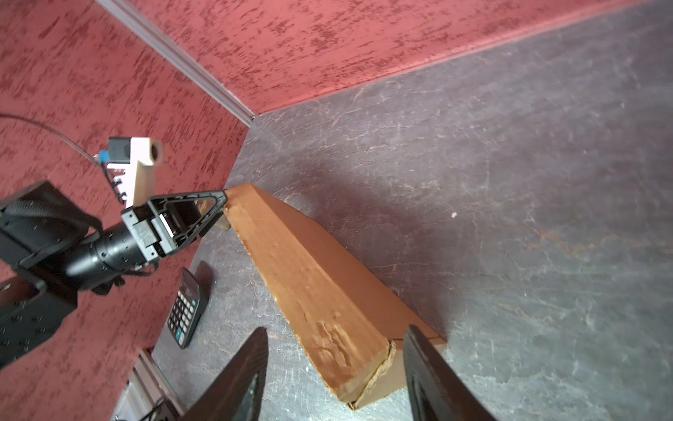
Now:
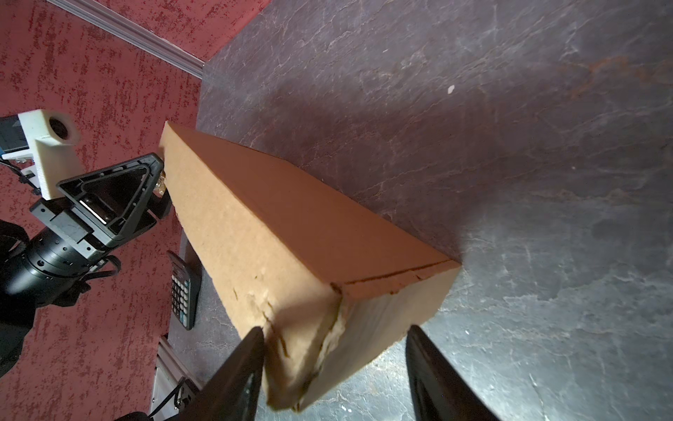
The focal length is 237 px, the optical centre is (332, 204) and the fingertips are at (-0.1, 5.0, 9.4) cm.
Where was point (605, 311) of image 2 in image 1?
[536, 398]
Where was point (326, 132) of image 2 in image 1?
[356, 212]
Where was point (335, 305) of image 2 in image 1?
[387, 350]
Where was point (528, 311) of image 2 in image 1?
[488, 389]
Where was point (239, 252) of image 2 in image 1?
[316, 295]
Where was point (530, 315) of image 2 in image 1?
[489, 392]
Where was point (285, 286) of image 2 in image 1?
[354, 328]
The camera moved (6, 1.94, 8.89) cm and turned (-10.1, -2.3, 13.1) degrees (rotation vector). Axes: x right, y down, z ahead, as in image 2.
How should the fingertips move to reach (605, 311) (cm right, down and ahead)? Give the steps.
Same point in image 1: (536, 398)
Lens distortion: small
Corrected for the turn = (536, 398) rotated by (10.1, 2.3, -13.1) degrees = (563, 296)
Shift in x = 563 − 605 = -42 px
Pixels from centre = 563 − 332 = 231 px
Depth = (focal length × move right − pixels from centre × move ahead) / shift = (237 × 6 − 231 × 8.89) / (-42) = (1422 − 2053.59) / (-42) = -631.59 / (-42) = 15.0 cm
Right of the camera ≈ 17.4 cm
Down from the camera ≈ 6.4 cm
Offset = (right, down, depth) − fingertips = (17.4, 6.4, 15.0) − (-0.1, 5.0, 9.4) = (17.5, 1.4, 5.6) cm
Would the fingertips close on that exact spot? no
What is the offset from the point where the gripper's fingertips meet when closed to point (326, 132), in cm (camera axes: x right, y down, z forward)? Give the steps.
Same point in image 1: (356, 212)
Lens distortion: small
Corrected for the turn = (356, 212) rotated by (10.1, 2.3, -13.1) degrees = (362, 163)
Shift in x = 362 − 326 = 36 px
Pixels from centre = 362 − 332 = 30 px
Depth = (focal length × move right − pixels from centre × move ahead) / shift = (237 × 6 − 30 × 8.89) / 36 = (1422 − 266.7) / 36 = 1155.3 / 36 = 32.1 cm
Right of the camera ≈ -0.8 cm
Down from the camera ≈ -9.1 cm
Offset = (right, down, depth) − fingertips = (-0.8, -9.1, 32.1) − (-0.1, 5.0, 9.4) = (-0.7, -14.1, 22.7) cm
Would the fingertips close on that exact spot? no
